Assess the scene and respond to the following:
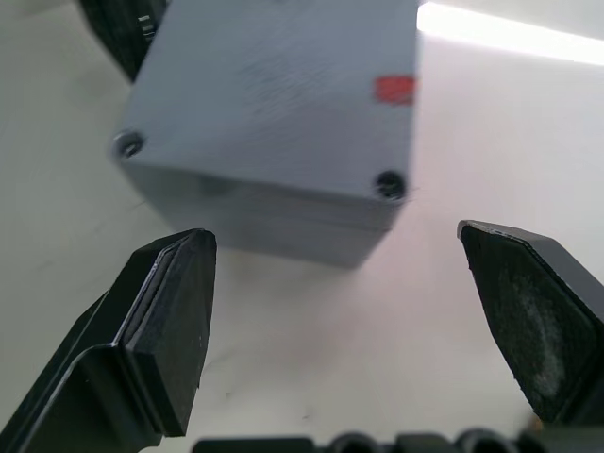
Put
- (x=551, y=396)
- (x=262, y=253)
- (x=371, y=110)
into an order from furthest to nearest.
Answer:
(x=262, y=253), (x=371, y=110), (x=551, y=396)

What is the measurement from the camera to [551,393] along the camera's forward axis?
6.7 centimetres

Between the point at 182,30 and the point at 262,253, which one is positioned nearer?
the point at 182,30

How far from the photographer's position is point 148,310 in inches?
2.47

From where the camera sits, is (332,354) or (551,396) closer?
(551,396)

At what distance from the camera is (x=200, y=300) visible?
8.6 cm

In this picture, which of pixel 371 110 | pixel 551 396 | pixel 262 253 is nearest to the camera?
pixel 551 396

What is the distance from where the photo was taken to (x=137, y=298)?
2.50 inches

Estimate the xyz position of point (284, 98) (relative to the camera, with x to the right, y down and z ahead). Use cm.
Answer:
(-0.5, -3.0, 9.0)

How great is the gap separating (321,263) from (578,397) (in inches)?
3.23

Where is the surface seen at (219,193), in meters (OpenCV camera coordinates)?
(-0.021, -0.007, 0.091)

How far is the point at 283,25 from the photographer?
98mm

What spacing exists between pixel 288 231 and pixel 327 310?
34 mm

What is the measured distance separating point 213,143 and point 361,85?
3.9cm

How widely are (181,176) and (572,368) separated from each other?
0.275 feet

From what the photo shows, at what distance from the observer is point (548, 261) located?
6.9cm

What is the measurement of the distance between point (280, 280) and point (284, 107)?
6.1cm

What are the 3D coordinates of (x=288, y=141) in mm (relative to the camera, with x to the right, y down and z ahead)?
(-4, -19, 86)

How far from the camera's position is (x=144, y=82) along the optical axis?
0.297 ft

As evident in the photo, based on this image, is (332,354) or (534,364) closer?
(534,364)

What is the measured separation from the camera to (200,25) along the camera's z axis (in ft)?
0.32

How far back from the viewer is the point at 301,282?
0.13 metres

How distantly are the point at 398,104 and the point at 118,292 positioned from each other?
7.4cm
